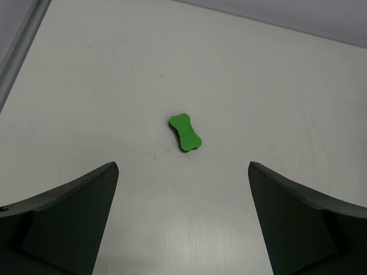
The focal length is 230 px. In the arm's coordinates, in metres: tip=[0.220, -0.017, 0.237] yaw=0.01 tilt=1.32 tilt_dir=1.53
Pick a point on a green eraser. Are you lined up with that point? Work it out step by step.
Green eraser: pixel (185, 131)
Going straight down, the gripper lands at: (154, 212)
Offset right in the picture ≈ 0.046 m
Offset up in the picture ≈ 0.141 m
Picture right, in the arm's axes = (cos(yaw), sin(yaw)) = (cos(0.01), sin(0.01)) = (1.000, 0.010)
Picture up, in the arm's axes = (-sin(yaw), cos(yaw)) = (-0.010, 1.000)
Move = offset right × picture right + offset up × picture up = 0.046 × (1.000, 0.010) + 0.141 × (-0.010, 1.000) = (0.045, 0.141) m
New position = tip + move = (0.220, -0.017) + (0.045, 0.141) = (0.265, 0.124) m
Length of the move = √(0.045² + 0.141²) = 0.148 m
Lined up (within 0.02 m)? 0.148 ≥ 0.02, so no
